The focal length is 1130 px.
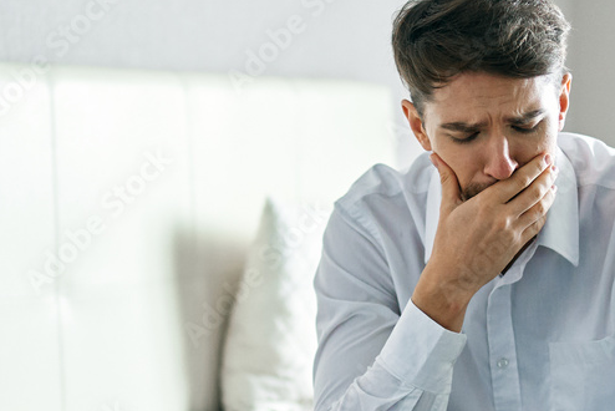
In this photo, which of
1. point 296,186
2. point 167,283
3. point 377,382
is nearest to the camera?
point 377,382

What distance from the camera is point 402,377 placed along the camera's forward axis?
121 cm

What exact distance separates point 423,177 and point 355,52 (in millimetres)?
1533

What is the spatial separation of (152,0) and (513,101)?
46.3 inches

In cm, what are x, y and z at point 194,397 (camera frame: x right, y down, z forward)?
(-22, 38, 222)

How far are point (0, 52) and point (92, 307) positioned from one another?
452 mm

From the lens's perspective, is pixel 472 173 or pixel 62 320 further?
pixel 62 320

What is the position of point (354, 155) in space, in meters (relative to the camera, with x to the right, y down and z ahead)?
(0.11, -0.12, 2.76)

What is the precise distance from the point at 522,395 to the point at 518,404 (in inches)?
0.5

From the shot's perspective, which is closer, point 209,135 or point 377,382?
point 377,382

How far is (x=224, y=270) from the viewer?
2289 millimetres

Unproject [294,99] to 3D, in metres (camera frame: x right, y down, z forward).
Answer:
(-0.03, -0.24, 2.53)

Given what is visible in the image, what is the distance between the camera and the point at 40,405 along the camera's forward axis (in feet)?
6.11

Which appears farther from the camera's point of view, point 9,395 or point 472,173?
point 9,395

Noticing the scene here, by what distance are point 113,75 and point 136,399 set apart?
0.59 m

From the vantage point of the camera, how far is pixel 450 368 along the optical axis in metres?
1.23

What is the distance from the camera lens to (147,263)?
6.88 feet

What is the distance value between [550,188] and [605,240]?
0.32 ft

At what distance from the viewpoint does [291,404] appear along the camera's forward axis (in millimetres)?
2254

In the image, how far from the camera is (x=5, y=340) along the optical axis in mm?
1803

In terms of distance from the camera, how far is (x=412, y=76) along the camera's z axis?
131 cm

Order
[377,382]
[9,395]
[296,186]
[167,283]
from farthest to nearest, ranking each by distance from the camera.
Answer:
[296,186]
[167,283]
[9,395]
[377,382]

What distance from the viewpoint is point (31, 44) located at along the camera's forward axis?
197 cm
